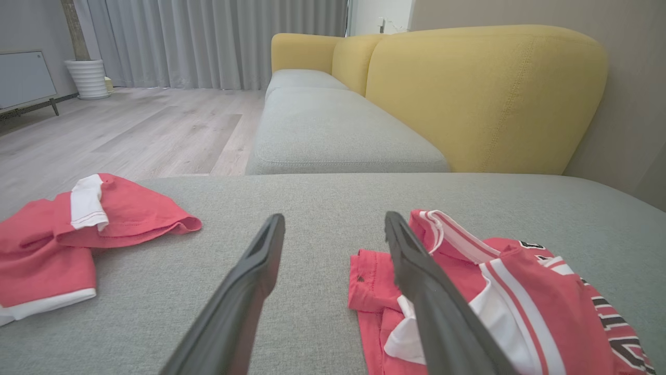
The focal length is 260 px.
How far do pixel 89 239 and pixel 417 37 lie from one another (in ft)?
4.007

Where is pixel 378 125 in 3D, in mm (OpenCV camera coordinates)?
(146, -236, 820)

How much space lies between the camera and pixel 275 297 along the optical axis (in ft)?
0.770

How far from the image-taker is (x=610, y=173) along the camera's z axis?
62.8 cm

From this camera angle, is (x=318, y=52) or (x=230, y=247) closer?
(x=230, y=247)

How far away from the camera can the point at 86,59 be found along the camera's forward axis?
2.459 m

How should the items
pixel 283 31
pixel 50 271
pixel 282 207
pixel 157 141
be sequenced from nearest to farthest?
pixel 50 271 < pixel 282 207 < pixel 157 141 < pixel 283 31

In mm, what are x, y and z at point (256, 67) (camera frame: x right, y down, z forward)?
(-1027, -1756, 3374)

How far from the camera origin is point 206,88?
11.070 feet

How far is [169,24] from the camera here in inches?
116.91

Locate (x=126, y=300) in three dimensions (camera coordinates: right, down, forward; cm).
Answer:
(-18.8, 9.3, 22.4)

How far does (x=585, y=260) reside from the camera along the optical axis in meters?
0.298

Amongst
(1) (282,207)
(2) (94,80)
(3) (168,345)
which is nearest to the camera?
(3) (168,345)

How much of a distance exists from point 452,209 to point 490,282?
20.6 cm

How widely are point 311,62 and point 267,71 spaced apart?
3.568 ft

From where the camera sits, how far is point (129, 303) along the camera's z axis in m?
0.221

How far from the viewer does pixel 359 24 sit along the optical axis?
106.46 inches

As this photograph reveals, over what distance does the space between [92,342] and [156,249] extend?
0.106m

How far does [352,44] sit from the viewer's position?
72.51 inches

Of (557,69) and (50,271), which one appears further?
(557,69)

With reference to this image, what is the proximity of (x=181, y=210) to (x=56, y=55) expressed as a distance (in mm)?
3418

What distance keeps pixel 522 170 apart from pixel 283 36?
2629mm

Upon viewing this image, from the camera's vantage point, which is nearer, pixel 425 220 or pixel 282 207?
pixel 425 220
